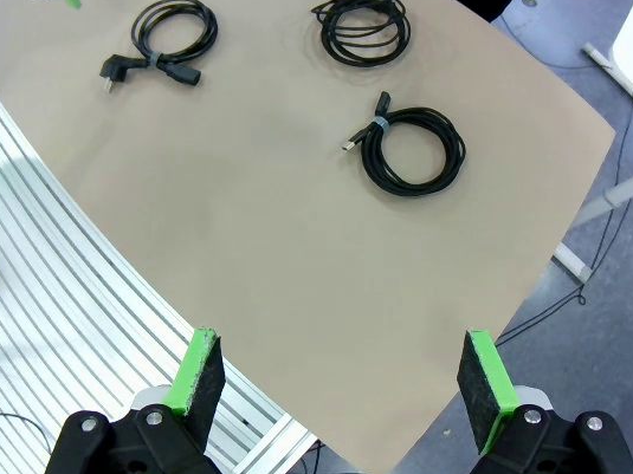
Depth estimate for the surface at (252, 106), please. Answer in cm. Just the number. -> 52.7
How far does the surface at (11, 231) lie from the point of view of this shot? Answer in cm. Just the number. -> 63.8
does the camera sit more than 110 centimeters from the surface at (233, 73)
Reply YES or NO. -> NO
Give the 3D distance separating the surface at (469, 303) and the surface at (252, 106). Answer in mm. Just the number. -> 360
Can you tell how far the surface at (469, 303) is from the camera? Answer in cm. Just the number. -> 47.5
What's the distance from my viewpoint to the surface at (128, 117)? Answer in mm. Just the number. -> 523
